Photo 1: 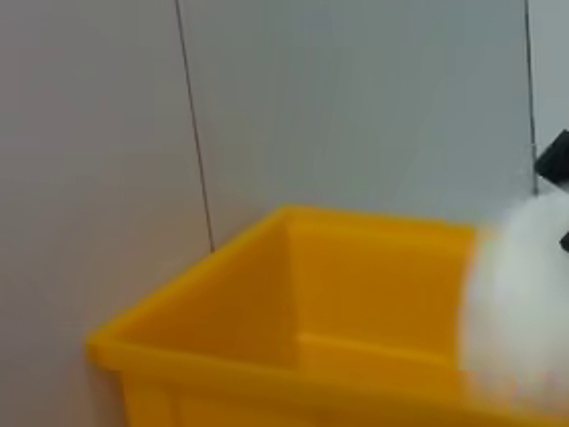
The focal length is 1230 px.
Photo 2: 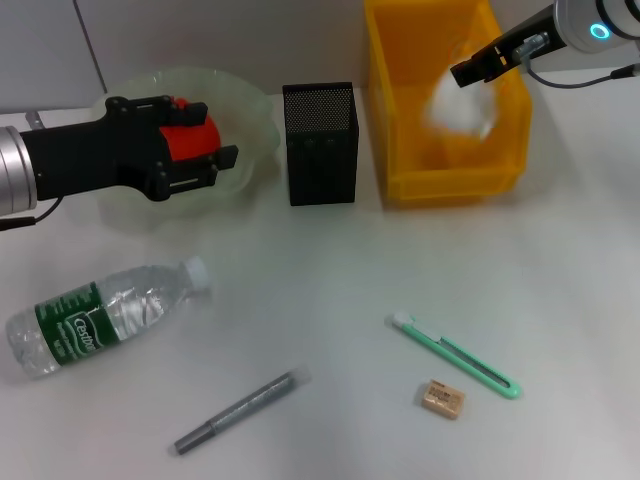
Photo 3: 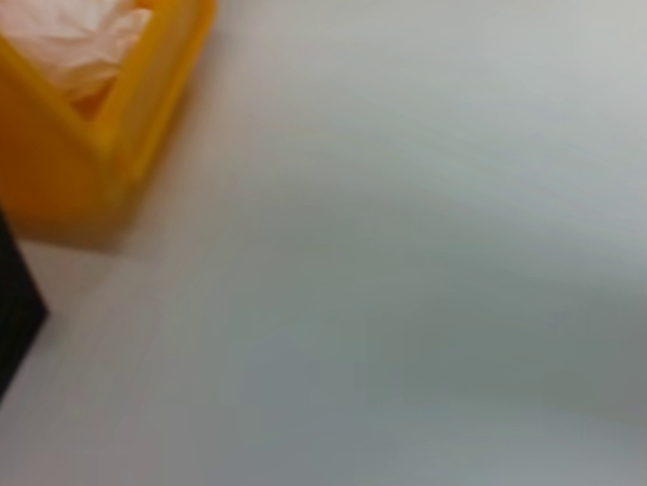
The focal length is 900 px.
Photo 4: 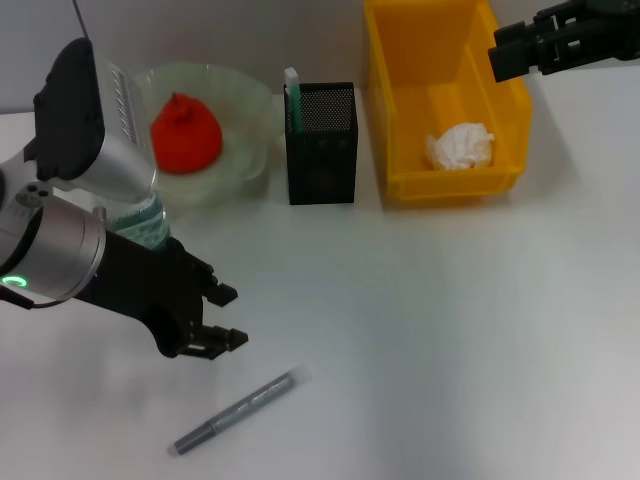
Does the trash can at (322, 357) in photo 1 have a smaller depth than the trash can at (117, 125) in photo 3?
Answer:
No
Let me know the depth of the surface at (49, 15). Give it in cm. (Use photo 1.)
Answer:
42
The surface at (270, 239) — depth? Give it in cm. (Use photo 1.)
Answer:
54
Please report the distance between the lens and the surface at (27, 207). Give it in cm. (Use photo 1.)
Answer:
42
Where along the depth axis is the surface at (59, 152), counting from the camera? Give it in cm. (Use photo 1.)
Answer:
43
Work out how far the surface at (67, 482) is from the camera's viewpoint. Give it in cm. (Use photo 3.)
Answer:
30
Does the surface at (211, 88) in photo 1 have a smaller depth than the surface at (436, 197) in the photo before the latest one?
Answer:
No
